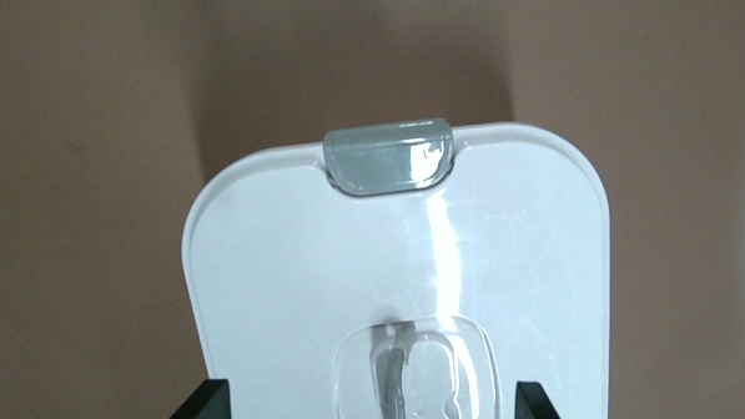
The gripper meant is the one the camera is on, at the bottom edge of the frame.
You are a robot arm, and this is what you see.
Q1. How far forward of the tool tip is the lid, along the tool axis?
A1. Roughly 4.3 inches ahead of the tips.

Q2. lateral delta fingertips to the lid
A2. 0.3 inches left to line up with the lid.

